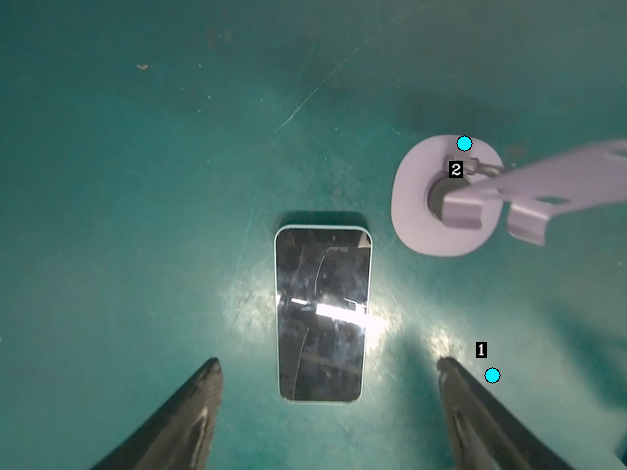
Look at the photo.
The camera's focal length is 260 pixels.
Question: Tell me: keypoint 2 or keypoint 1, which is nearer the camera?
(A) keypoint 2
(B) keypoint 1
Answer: A

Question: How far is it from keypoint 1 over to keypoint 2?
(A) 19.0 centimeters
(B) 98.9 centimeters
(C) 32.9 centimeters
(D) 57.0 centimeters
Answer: A

